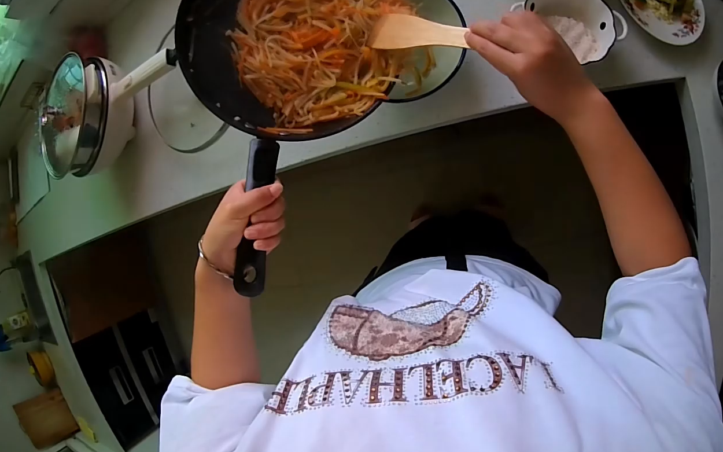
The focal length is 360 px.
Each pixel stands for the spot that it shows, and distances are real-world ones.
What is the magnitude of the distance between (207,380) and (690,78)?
0.80m

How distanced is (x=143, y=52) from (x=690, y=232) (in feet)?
4.32

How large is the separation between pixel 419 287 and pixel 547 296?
206 millimetres

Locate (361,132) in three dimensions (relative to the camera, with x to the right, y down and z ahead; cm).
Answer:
(0.0, -14.0, 52.6)

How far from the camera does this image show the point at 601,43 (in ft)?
1.19

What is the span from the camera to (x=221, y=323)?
0.36 metres

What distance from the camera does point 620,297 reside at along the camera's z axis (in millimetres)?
258

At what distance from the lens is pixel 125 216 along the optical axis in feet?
2.54

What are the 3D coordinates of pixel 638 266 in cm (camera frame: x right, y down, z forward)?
(25.6, 4.0, 25.8)

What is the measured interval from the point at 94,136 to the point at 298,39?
530 millimetres

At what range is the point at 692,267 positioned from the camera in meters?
0.21

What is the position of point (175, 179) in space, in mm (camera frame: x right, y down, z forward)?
(-407, -98, 699)

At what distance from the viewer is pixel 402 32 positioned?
36.3 centimetres

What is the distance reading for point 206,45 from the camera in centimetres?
35.1

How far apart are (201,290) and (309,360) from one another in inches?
5.61

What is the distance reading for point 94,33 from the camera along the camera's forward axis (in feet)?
2.48

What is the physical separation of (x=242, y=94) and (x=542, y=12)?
1.367 ft

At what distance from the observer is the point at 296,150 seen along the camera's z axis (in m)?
0.57
